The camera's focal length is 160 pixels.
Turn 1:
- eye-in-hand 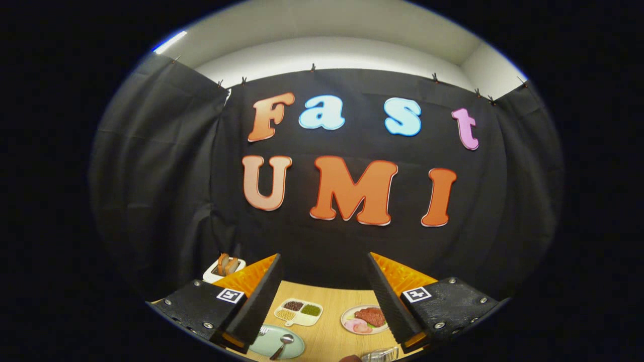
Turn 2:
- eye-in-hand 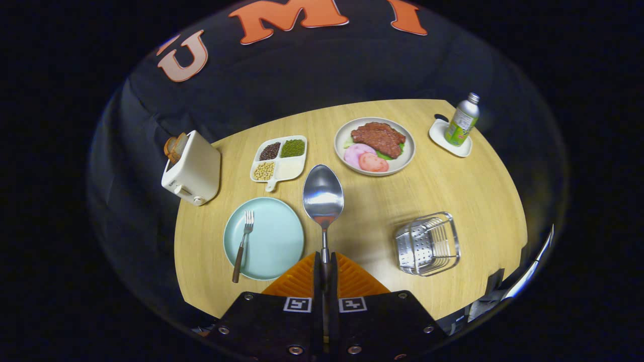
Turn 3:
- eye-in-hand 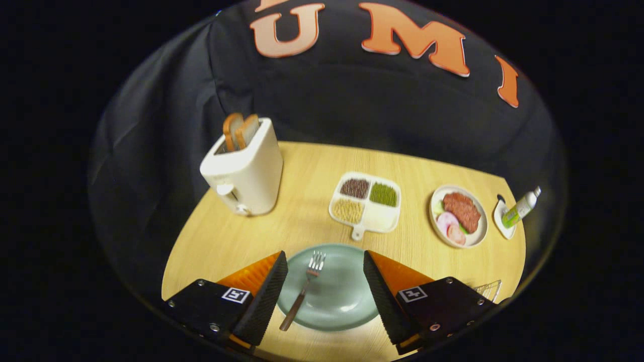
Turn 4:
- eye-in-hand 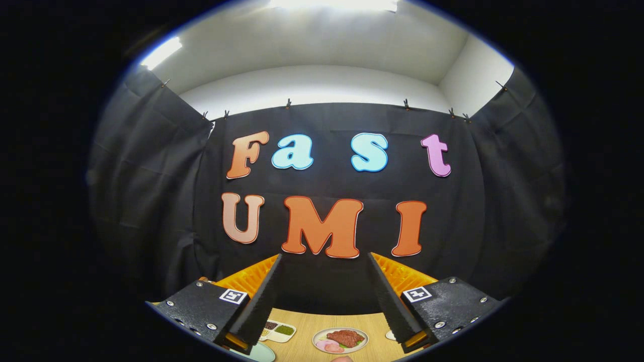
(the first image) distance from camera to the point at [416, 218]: 645 mm.
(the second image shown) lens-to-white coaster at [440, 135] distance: 376 mm.
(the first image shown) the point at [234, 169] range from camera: 845 mm.
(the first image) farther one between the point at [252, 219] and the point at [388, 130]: The point at [252, 219].
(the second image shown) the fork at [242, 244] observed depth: 314 mm.
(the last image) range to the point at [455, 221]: 633 mm.
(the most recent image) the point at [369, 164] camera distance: 761 mm.
